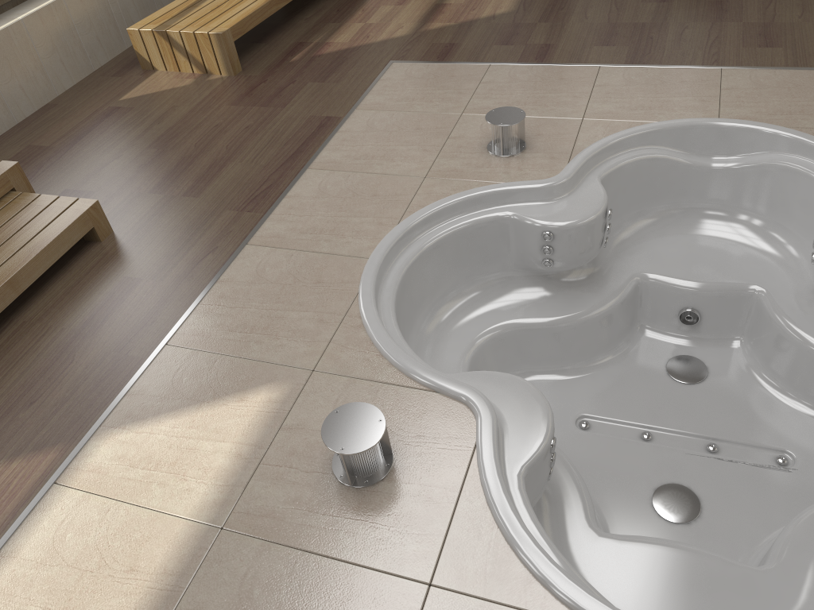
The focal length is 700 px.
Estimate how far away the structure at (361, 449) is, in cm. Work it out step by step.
Opposite edges: (357, 401), (357, 487)
True size: about 20.0 cm
Size in the image = 487 - 401 = 86 px
Distance = focal length * true size / size in the image = 700 * 20.0 / 86 = 162.8 cm
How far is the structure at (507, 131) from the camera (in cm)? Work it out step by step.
Opposite edges: (505, 106), (505, 156)
True size: about 19.1 cm
Size in the image = 156 - 106 = 50 px
Distance = focal length * true size / size in the image = 700 * 19.1 / 50 = 267.4 cm
